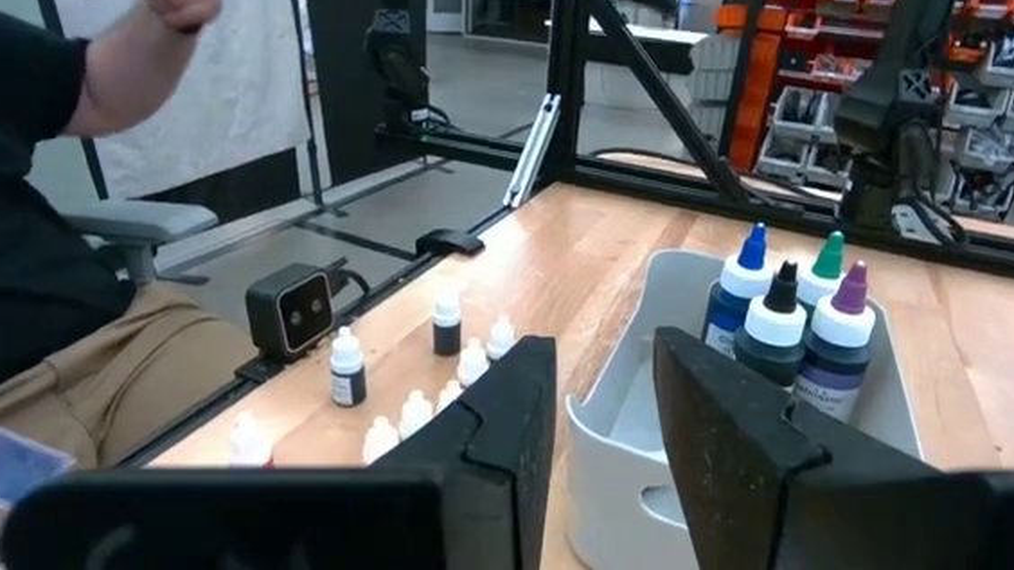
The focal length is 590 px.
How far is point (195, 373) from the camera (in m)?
0.659
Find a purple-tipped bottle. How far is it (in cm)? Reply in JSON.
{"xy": [836, 342], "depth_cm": 28.5}
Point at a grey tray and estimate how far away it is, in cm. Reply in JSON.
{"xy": [628, 524], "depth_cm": 22.7}
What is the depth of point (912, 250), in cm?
60.4
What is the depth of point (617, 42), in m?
0.652
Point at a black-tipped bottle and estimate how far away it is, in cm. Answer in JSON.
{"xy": [768, 338], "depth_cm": 28.4}
